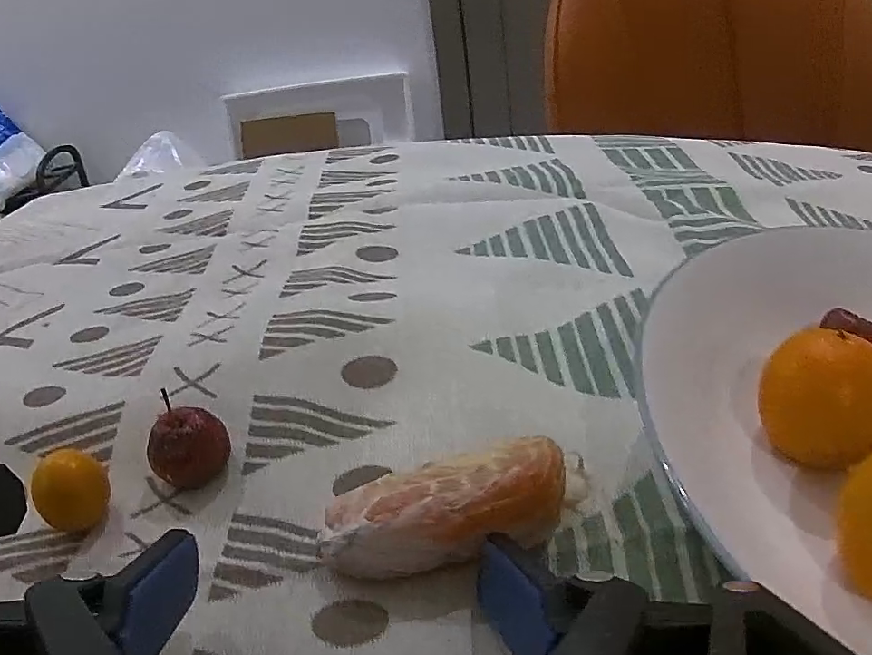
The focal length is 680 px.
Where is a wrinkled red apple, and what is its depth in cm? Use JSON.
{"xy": [188, 447], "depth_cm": 20.3}
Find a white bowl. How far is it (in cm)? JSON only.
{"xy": [725, 291], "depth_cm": 19.7}
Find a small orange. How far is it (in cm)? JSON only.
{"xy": [70, 488], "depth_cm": 19.5}
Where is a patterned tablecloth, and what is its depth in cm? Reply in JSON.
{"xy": [317, 291], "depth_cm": 28.5}
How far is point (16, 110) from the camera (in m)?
1.716
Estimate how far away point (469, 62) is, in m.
1.481
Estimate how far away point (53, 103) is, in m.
1.697
